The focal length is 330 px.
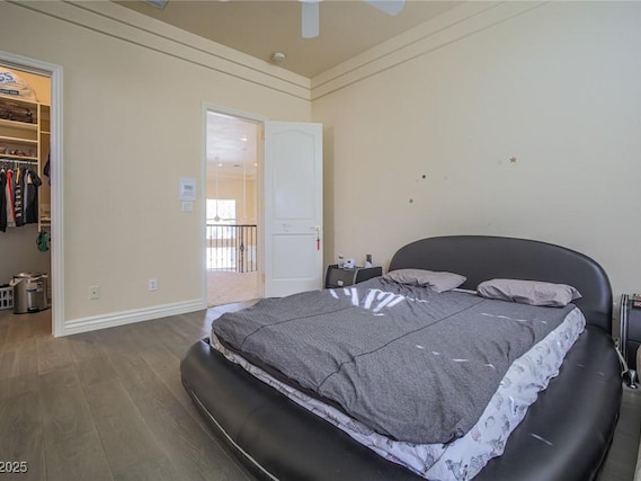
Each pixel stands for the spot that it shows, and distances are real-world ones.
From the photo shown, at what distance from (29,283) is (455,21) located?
16.8ft

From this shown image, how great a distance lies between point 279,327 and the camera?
1614mm

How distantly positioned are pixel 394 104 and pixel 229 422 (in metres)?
3.41

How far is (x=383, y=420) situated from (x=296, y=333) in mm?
642

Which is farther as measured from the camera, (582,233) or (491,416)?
(582,233)

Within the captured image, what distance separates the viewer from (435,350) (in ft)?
4.53

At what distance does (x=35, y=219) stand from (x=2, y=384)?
261 centimetres

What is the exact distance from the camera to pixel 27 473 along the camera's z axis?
1326 millimetres

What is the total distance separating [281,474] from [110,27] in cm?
387

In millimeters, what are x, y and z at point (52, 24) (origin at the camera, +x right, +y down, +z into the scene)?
(-2285, -1846, 2815)

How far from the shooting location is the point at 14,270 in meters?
3.97

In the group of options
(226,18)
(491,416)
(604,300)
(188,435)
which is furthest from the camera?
(226,18)

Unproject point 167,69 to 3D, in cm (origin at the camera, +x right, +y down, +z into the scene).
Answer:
(-160, -179, 343)

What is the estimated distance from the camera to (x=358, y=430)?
1.04 m

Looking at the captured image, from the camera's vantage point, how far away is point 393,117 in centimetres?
361

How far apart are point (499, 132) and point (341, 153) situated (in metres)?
1.92

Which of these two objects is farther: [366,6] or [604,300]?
[366,6]

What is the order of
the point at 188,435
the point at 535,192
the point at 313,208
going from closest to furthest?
the point at 188,435, the point at 535,192, the point at 313,208

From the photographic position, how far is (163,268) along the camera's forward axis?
11.4ft

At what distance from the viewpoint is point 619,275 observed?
228 centimetres

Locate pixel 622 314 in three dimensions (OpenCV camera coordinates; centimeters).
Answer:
(189, 47, 202)

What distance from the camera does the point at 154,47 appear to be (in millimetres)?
3330
